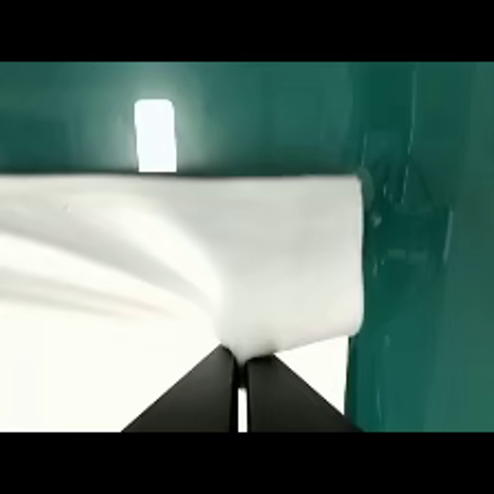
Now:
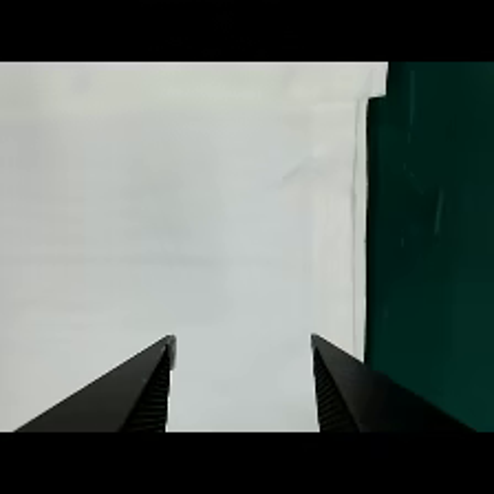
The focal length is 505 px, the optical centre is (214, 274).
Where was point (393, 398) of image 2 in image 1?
on the gripper
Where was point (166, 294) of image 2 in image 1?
out of view
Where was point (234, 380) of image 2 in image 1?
out of view
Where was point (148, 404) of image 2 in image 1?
on the gripper
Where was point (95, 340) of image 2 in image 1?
out of view
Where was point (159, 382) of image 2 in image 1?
on the gripper
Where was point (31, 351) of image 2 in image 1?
out of view
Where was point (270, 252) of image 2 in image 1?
out of view
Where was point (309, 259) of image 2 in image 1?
out of view
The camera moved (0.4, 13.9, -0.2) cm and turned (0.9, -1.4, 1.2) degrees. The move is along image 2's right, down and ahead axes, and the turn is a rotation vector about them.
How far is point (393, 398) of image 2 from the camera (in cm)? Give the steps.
In image 1: it moves with the camera, so can't triangulate
Estimated depth ≈ 12.3 cm
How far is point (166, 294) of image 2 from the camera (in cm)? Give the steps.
In image 1: out of view, so can't triangulate
Estimated depth ≈ 30.6 cm
